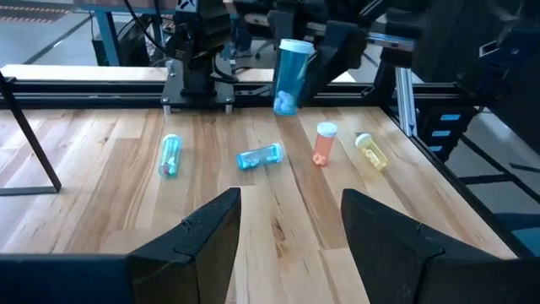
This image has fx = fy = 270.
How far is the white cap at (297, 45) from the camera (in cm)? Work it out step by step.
True span: about 2.3 cm
Edge pixels: (280, 43), (314, 48)
Span in the image = sqrt((314 - 280)^2 + (48 - 43)^2) = 34 px
Distance = focal length * true span / span in the image = 270 * 2.3 / 34 = 18.3 cm
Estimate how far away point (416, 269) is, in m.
0.063
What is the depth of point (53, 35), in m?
2.987
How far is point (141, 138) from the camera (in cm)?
41.2
